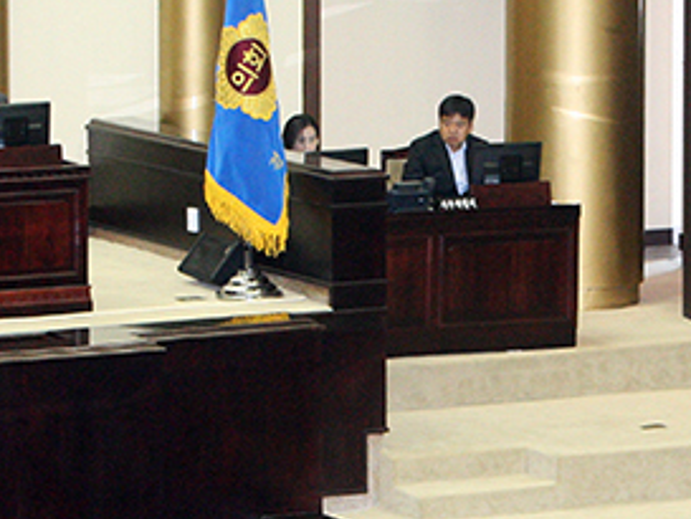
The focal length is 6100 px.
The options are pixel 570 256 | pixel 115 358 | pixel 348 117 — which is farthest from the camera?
pixel 348 117

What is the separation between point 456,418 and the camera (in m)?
24.5

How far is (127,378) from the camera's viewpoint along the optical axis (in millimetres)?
21826

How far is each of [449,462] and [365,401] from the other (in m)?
0.41

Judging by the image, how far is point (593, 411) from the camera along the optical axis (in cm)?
2487

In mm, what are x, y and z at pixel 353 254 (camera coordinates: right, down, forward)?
(29, -19, 23449)

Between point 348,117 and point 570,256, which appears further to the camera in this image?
point 348,117

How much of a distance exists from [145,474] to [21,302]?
8.38ft

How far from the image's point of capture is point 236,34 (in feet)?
79.4

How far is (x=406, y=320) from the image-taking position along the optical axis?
25252 millimetres

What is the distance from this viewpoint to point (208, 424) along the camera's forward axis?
73.1ft

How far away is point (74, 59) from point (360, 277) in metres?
8.70

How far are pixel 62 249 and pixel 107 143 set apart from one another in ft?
11.5

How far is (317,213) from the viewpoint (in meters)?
23.8

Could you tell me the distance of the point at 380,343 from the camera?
76.7ft

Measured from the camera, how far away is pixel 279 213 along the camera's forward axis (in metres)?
23.8

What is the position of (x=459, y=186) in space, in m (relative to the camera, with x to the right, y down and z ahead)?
(0.48, -0.31, 25.50)

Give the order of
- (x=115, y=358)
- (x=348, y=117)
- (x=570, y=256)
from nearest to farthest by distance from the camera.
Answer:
(x=115, y=358)
(x=570, y=256)
(x=348, y=117)

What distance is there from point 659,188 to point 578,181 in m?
5.33

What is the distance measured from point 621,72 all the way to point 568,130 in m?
0.35

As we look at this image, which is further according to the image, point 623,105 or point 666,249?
point 666,249

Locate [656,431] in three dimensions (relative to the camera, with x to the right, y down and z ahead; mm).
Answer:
(1229, 679, 24062)

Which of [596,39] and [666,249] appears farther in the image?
[666,249]
